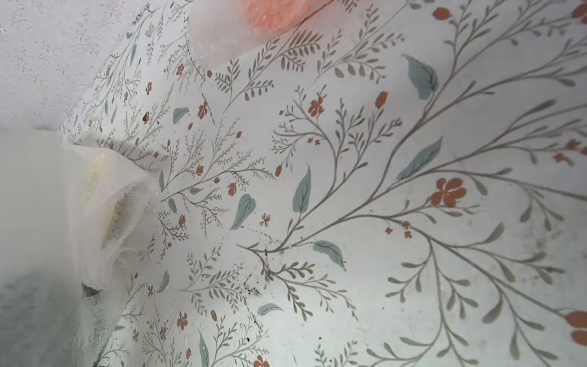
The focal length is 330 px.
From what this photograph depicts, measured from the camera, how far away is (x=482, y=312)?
0.571 feet

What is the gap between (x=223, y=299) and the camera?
0.907ft

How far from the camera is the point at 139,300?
356 mm

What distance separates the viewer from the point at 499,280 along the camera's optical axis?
6.84 inches

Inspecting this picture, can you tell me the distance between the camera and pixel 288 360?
22.7 centimetres

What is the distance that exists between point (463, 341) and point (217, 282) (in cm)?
18.6

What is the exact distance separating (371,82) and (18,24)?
0.613 meters

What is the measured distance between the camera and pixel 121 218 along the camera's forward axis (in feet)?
1.327

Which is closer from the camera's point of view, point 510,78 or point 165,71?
point 510,78

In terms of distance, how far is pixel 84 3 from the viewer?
51.7 centimetres

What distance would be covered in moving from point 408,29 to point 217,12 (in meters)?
0.173

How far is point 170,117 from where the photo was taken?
0.389 metres

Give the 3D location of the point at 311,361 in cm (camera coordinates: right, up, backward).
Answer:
(1.1, -11.1, -21.7)

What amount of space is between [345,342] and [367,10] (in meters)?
0.205

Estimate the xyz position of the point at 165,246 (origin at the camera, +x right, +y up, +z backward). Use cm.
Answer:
(-14.1, -6.4, -34.4)

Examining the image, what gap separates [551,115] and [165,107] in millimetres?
355

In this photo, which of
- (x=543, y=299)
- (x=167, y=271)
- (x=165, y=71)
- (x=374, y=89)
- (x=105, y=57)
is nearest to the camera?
(x=543, y=299)

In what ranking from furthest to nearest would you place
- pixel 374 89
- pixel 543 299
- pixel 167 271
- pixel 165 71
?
1. pixel 165 71
2. pixel 167 271
3. pixel 374 89
4. pixel 543 299

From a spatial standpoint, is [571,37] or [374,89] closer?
[571,37]

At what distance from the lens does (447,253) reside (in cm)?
18.9

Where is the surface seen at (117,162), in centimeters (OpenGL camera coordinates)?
(-23.1, 2.6, -40.5)

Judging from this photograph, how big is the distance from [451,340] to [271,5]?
0.244 meters

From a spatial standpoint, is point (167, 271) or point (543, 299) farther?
point (167, 271)
